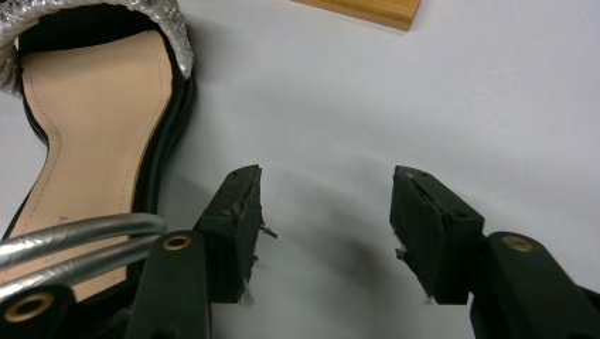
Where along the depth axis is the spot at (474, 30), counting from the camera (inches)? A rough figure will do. Roughly 6 inches from the viewpoint.
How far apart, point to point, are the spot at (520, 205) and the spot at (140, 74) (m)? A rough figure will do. It comes to 0.18 metres.
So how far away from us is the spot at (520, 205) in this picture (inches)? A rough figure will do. 5 inches or so.
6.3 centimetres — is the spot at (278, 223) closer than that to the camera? No
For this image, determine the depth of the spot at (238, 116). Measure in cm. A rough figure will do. Depth: 16 centimetres.
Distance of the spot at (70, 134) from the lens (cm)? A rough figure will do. I'd say 14 centimetres.
